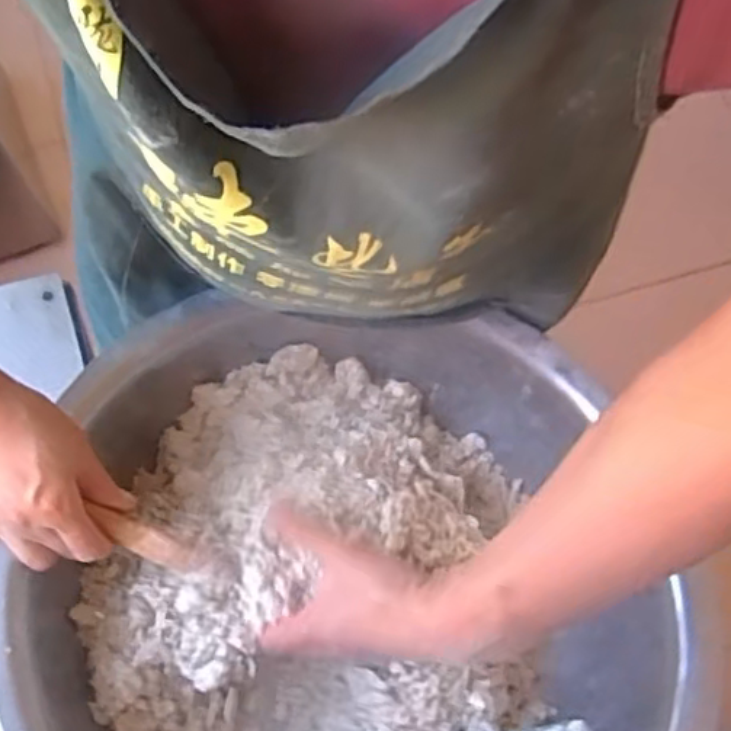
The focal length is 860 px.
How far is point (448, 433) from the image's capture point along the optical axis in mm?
699

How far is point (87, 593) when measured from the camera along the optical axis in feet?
1.94

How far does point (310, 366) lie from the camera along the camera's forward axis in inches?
26.21

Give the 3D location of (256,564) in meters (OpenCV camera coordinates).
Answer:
(-0.074, 0.132, 0.557)

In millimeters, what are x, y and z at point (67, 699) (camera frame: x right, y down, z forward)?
(-204, 230, 545)

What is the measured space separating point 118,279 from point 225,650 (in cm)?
27.1

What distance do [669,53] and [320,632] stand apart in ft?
1.19

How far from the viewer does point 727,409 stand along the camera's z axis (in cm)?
40.1

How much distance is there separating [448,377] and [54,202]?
1.04 metres

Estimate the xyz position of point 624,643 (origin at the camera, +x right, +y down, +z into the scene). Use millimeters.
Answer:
(167, 190, 616)

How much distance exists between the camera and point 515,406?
0.67 metres

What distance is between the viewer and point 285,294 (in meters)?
0.50

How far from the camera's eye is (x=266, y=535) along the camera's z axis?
57.1cm

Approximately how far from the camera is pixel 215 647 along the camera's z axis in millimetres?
558

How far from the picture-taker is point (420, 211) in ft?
1.17
